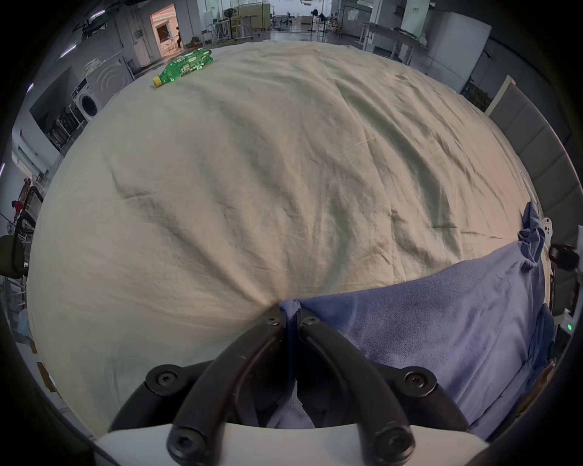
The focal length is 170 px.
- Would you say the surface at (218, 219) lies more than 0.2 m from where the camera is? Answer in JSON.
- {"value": false}
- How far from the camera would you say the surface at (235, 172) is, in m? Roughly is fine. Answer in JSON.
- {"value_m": 0.12}
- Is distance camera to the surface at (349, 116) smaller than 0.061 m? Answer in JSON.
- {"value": false}
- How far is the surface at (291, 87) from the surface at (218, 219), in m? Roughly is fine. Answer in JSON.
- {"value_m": 0.18}
